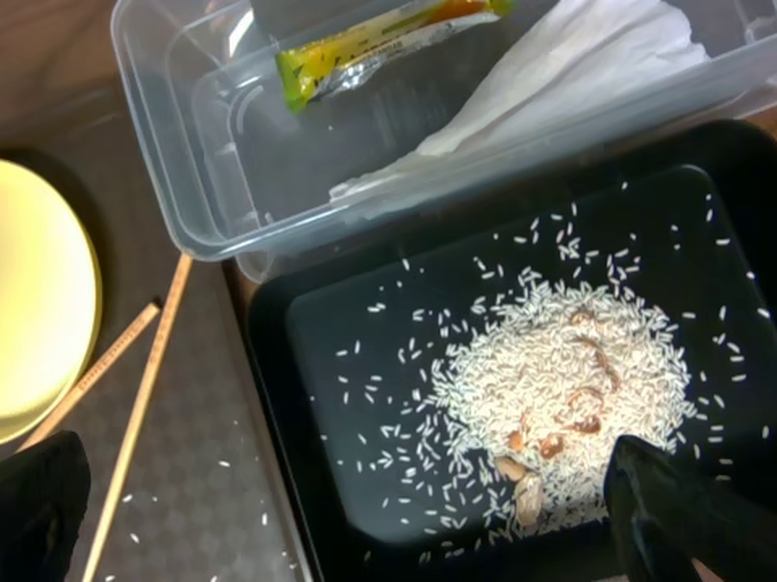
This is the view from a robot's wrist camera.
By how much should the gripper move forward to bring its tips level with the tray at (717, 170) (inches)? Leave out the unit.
8.0
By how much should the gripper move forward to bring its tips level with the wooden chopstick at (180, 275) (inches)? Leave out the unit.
9.1
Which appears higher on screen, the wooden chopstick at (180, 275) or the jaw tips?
the wooden chopstick at (180, 275)
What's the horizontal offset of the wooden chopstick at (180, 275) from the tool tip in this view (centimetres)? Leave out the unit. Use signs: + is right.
-10.2
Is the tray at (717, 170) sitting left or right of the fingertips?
right
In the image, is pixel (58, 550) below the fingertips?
yes
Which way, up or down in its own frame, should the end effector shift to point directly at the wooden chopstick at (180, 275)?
down
